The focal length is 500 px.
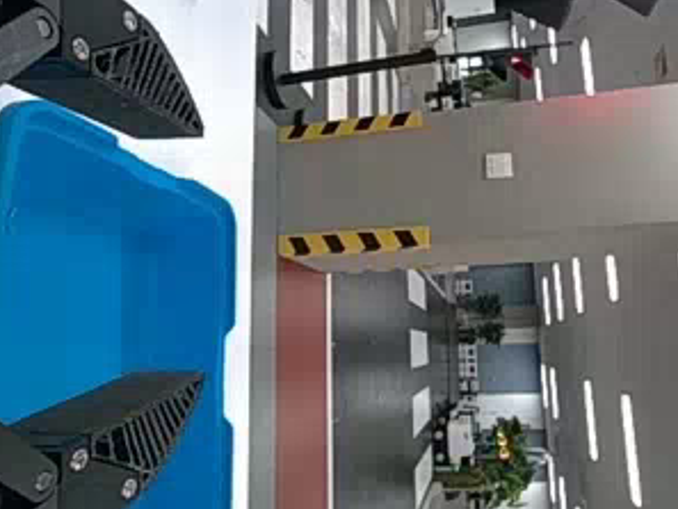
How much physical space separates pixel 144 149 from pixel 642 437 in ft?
20.88

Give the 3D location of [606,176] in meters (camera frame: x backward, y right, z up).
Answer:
(-2.213, 1.247, 0.363)

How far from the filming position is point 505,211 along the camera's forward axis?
7.616 ft

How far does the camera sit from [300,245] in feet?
8.66

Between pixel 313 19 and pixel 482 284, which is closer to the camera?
pixel 313 19

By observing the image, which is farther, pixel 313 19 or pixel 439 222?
pixel 313 19

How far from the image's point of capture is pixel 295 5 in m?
3.19

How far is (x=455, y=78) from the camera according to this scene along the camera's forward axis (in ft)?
32.30

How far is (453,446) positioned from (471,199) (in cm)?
736.2

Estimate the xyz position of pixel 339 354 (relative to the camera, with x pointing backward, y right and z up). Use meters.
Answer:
(-3.705, 0.008, -0.747)

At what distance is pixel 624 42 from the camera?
15.703 ft

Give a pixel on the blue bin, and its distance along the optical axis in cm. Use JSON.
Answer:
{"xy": [174, 263], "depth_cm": 47.1}

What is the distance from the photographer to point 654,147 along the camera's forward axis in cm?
217.5

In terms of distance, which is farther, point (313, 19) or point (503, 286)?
point (503, 286)

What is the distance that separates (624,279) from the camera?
18.430 ft

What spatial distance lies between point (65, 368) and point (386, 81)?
647.1cm

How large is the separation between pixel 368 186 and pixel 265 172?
531mm

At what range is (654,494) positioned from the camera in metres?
4.98
